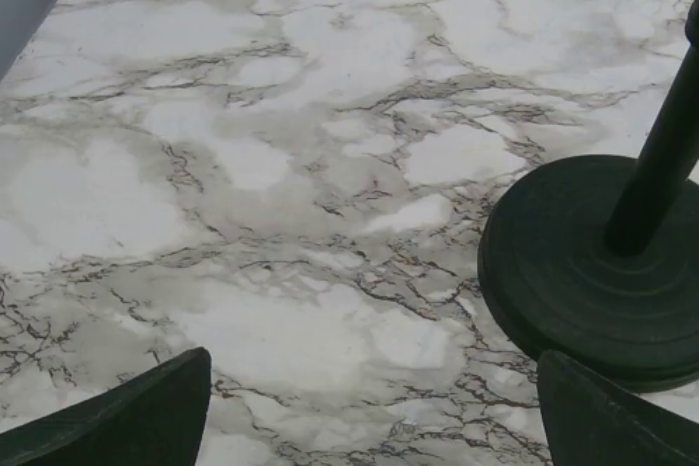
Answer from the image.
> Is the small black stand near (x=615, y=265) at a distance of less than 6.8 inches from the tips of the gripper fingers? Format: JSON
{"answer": true}
